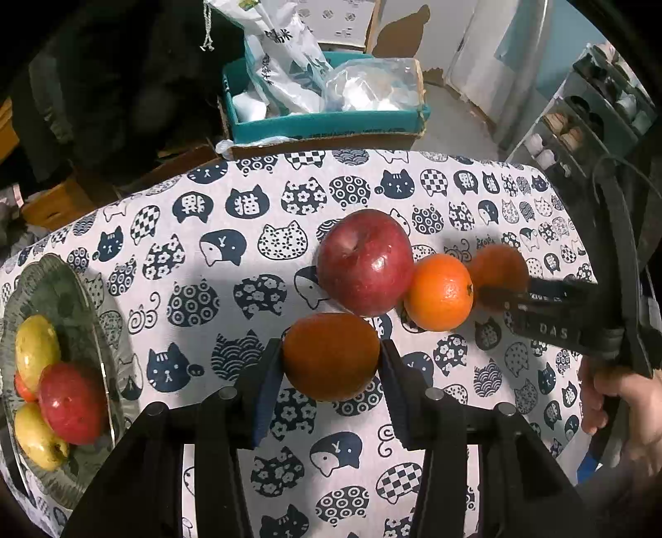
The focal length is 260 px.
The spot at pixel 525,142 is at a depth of 29.8 in.
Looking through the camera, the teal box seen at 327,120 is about 12.8 in away.
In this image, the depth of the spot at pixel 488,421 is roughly 2.4 in.
